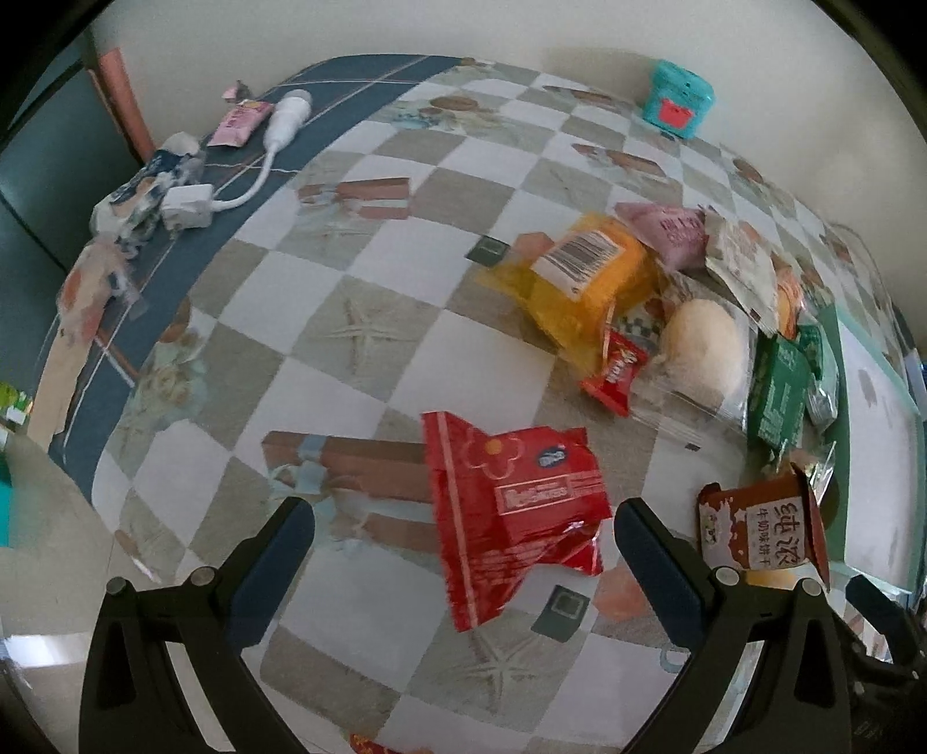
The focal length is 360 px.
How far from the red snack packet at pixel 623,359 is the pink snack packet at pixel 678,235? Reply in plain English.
10.3 cm
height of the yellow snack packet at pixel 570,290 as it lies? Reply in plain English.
It stands 4.6 cm high.
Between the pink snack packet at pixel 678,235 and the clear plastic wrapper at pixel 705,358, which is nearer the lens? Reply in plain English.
Closer: the clear plastic wrapper
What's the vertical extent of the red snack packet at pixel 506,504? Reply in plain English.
I'd say 4.8 cm.
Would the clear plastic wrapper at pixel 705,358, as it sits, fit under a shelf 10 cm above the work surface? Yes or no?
Yes
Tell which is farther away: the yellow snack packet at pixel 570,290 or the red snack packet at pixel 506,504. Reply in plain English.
The yellow snack packet sits farther back.
